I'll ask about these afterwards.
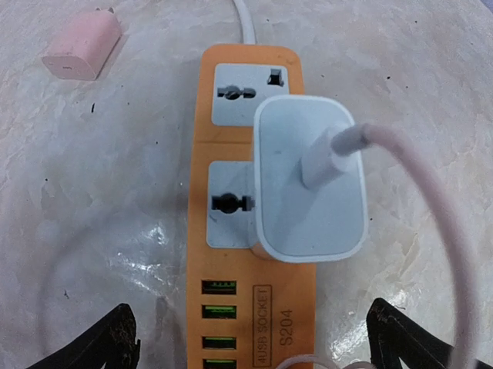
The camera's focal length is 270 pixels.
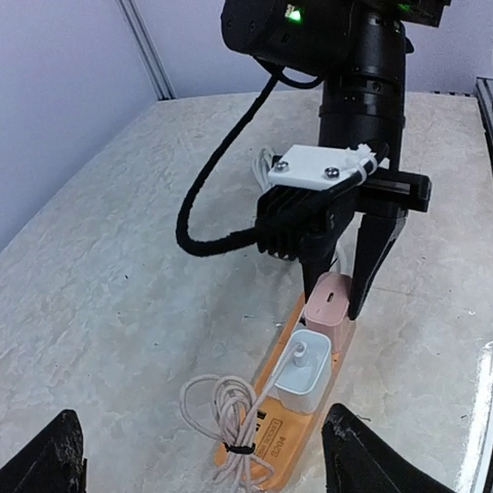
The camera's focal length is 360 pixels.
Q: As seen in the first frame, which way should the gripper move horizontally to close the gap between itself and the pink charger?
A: left
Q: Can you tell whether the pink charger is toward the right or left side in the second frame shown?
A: right
